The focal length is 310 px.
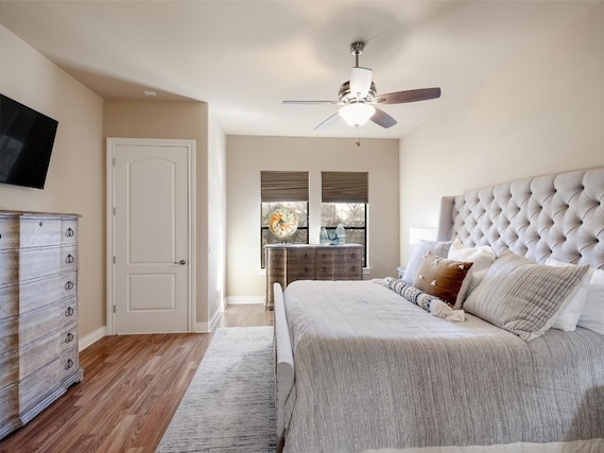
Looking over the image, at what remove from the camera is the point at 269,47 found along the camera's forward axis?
2.50 m

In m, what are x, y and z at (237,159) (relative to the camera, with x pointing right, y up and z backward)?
(-1.05, 1.08, -5.07)

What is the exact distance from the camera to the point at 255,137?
511cm

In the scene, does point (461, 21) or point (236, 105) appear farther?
point (236, 105)

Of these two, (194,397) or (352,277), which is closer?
(194,397)

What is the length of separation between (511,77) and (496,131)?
1.47ft

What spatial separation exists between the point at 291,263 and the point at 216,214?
4.24 ft

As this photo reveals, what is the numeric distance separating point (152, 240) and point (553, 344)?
3.64 meters

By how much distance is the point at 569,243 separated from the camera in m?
2.10

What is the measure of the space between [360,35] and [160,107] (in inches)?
97.1

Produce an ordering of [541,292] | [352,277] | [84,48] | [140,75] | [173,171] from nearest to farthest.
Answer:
1. [541,292]
2. [84,48]
3. [140,75]
4. [173,171]
5. [352,277]

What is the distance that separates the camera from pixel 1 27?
2266 millimetres

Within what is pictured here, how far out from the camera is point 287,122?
4411 millimetres

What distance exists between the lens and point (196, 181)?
12.1ft

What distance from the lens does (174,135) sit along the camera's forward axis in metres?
3.67

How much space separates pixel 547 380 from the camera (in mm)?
1513

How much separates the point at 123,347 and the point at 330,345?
2719 millimetres

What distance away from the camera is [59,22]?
2215 mm

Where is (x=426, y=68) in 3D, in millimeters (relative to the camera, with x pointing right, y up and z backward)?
(1112, 1419, -2834)

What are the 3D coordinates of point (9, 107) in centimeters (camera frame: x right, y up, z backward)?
(-207, 84, -219)

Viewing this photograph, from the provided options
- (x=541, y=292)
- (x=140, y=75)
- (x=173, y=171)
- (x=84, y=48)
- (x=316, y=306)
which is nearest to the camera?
(x=541, y=292)

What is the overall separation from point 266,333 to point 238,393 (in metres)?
1.29

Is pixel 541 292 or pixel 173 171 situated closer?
pixel 541 292
